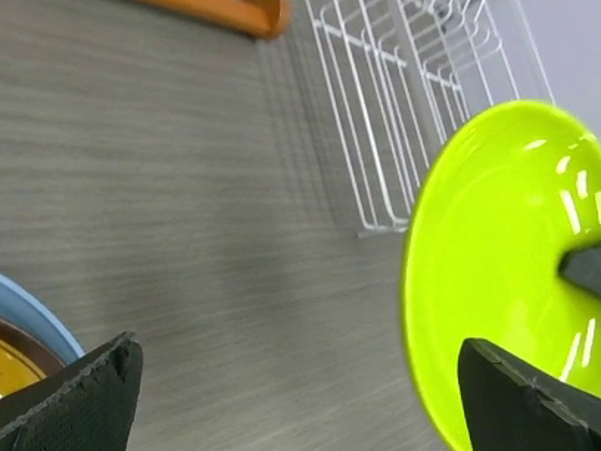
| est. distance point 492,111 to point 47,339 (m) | 0.211 |
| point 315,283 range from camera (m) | 0.438 |
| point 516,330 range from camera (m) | 0.246 |
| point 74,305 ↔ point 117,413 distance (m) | 0.188 |
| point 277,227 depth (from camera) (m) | 0.431 |
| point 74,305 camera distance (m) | 0.299 |
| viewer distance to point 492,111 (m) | 0.217 |
